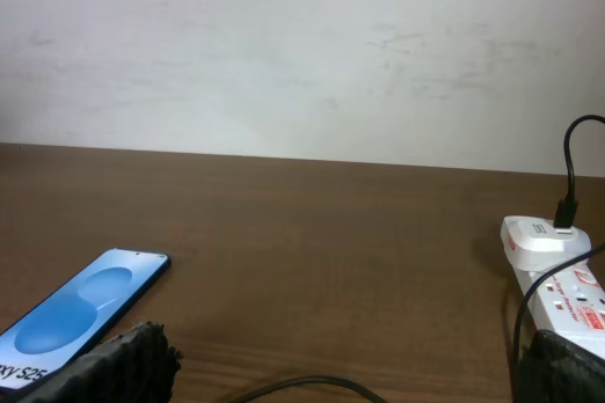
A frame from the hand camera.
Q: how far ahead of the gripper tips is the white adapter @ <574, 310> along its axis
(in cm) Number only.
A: 17.2
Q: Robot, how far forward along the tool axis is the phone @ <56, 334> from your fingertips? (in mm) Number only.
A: 153
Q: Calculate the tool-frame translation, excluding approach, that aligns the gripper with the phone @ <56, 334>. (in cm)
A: left by 23.4 and down by 14.3
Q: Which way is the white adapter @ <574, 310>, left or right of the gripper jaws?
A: right
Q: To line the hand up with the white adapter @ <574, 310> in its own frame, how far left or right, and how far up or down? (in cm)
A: right by 18.2 and down by 13.3
